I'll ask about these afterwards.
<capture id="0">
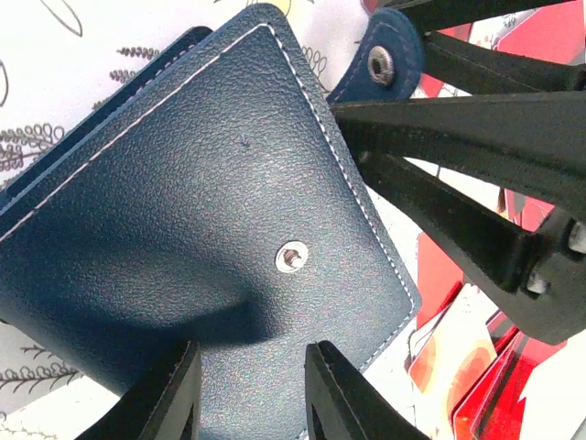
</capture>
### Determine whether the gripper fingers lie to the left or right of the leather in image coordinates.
Left.

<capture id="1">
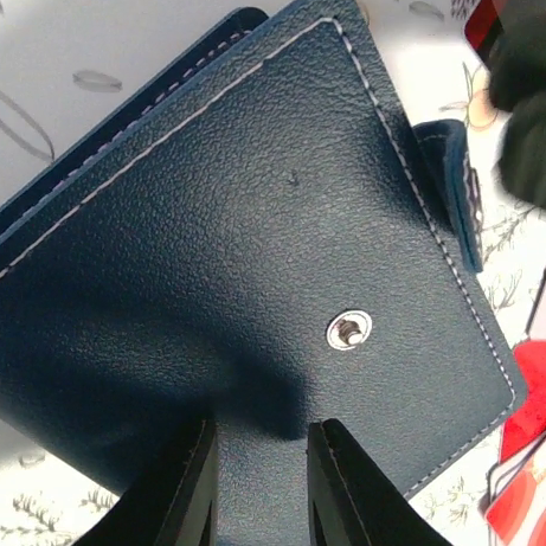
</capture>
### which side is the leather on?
Left.

